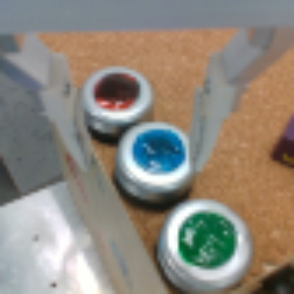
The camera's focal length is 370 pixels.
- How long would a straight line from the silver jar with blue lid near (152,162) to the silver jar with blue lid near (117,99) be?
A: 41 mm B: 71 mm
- B
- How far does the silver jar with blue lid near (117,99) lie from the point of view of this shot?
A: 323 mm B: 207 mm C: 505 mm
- A
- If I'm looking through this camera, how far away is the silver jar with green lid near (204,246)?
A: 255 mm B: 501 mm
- A
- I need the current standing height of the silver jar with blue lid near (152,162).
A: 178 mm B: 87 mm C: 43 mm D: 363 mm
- C
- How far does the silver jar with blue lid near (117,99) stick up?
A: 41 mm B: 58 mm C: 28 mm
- A
